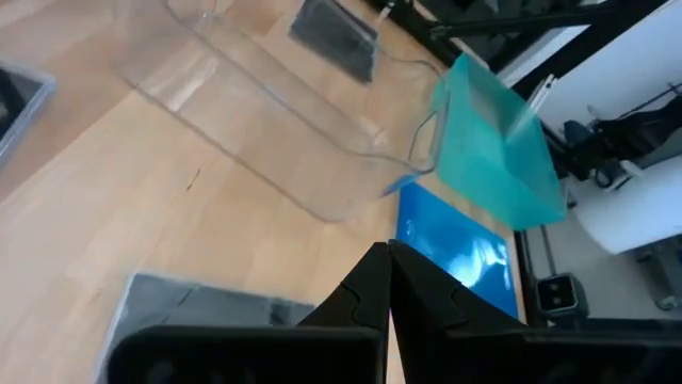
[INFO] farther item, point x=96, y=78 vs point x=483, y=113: point x=483, y=113
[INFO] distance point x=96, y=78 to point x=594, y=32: 72.8 cm
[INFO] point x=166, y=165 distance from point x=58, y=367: 13.9 cm
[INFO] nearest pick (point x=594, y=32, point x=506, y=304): point x=506, y=304
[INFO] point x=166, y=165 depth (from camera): 25.8 cm
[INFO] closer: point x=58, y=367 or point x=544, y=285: point x=58, y=367
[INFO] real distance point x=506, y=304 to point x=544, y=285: 10.7 cm
